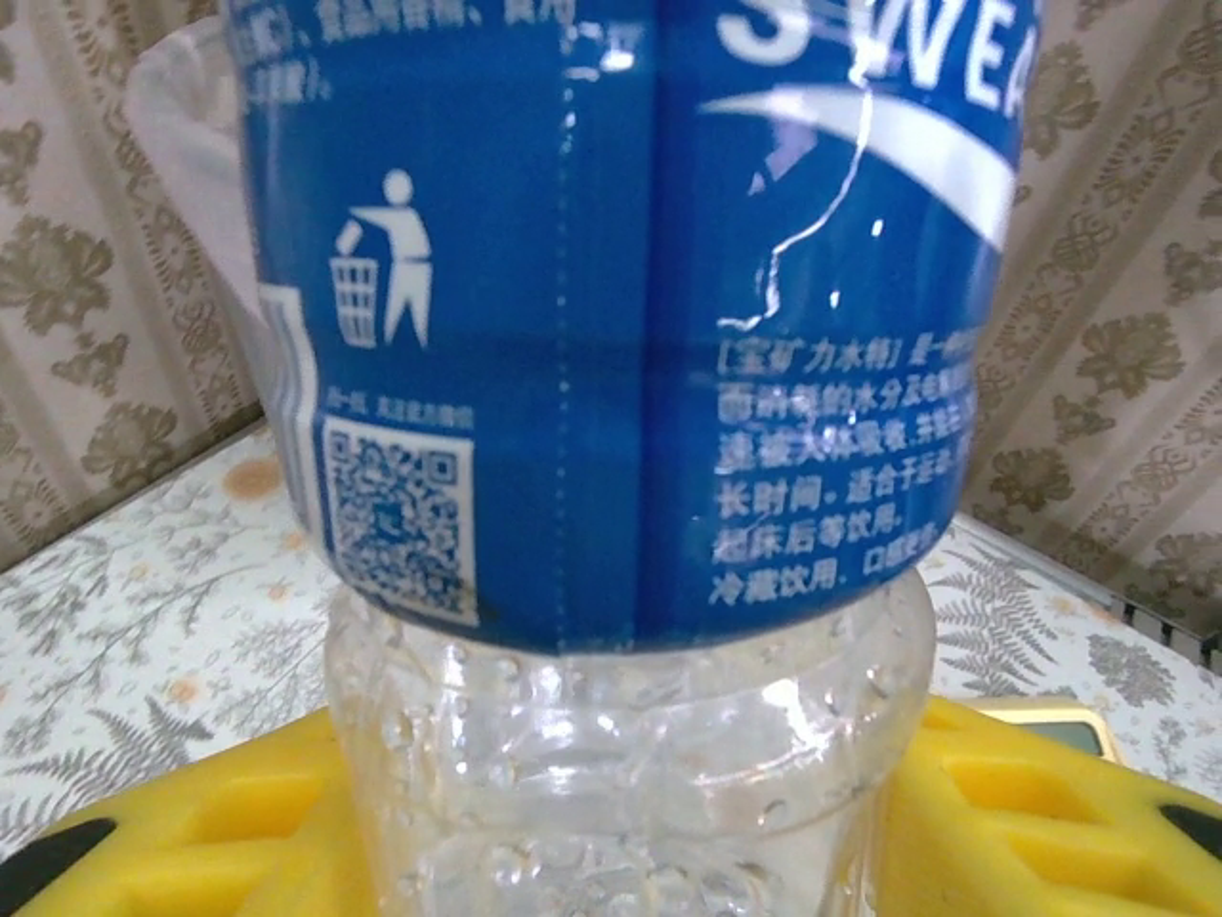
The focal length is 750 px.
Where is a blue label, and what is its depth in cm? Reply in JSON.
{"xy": [631, 276], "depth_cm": 5.4}
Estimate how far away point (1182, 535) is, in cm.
59.2
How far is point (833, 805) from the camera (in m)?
0.070
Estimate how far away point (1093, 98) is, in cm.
46.9
